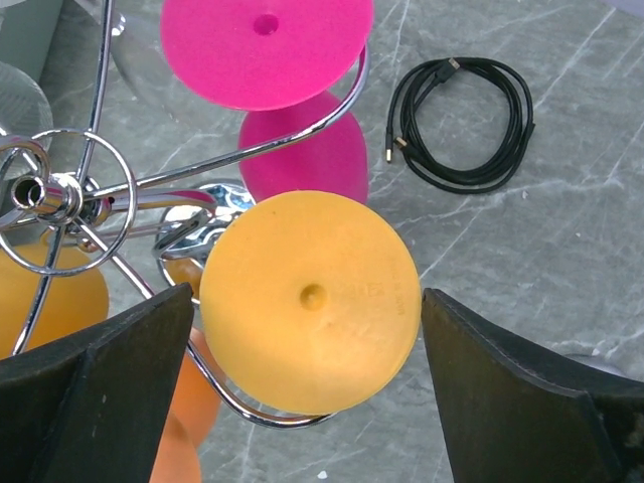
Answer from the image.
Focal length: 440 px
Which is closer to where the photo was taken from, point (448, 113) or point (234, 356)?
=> Point (234, 356).
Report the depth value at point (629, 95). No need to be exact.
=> 20in.
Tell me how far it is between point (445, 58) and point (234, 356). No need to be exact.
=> 18in.
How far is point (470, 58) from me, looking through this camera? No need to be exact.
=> 19in.
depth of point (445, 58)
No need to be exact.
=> 19in.
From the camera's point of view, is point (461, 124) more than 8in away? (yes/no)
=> Yes.
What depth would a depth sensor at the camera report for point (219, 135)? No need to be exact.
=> 19in.
